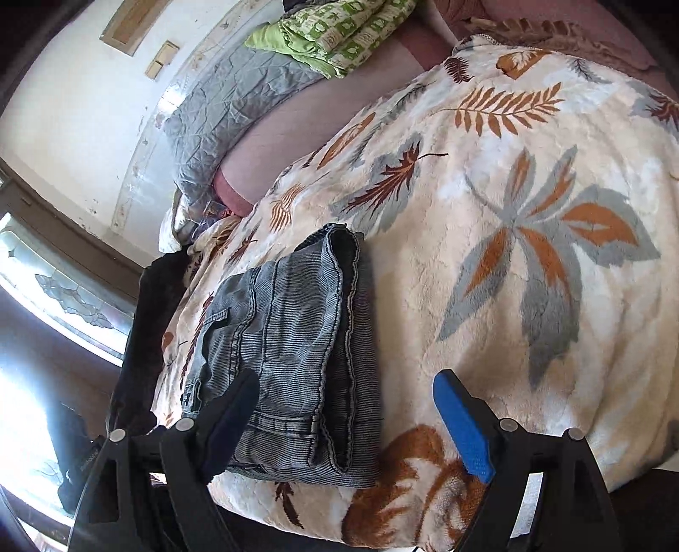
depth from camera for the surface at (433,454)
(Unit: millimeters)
108 millimeters
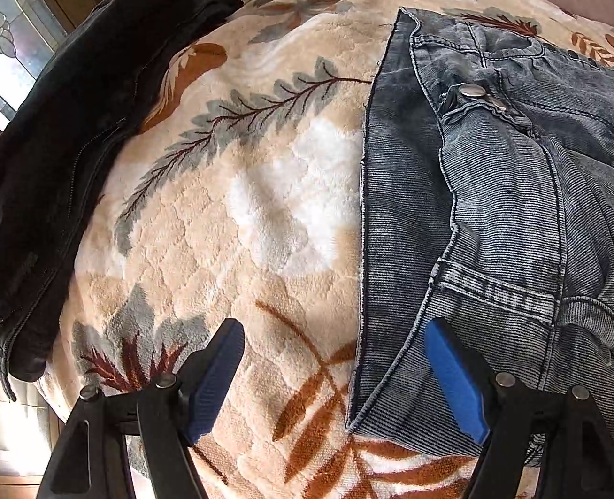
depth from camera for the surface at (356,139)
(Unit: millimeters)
164 millimeters
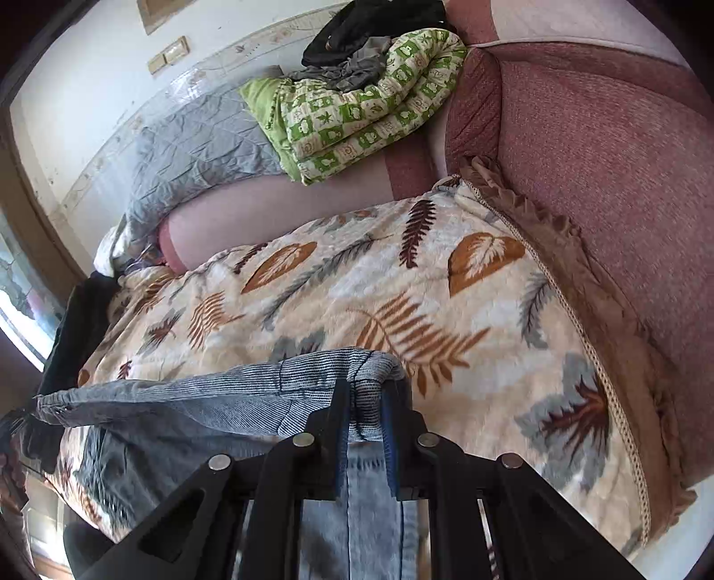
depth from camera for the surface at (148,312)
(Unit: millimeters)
585 millimeters
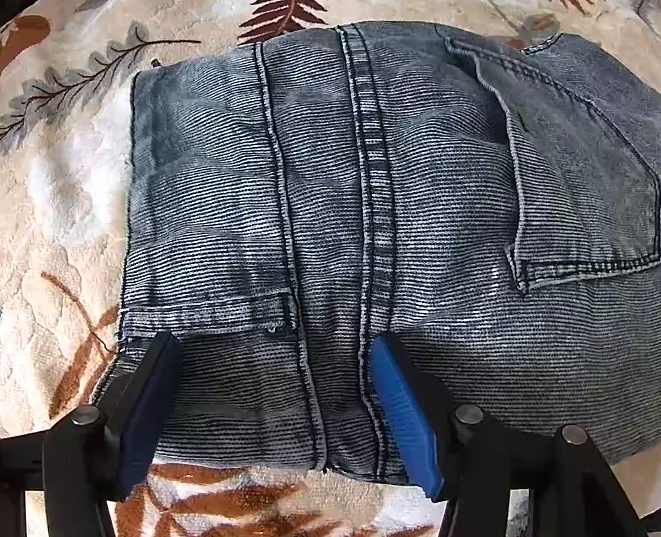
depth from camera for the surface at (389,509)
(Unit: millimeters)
125 millimeters
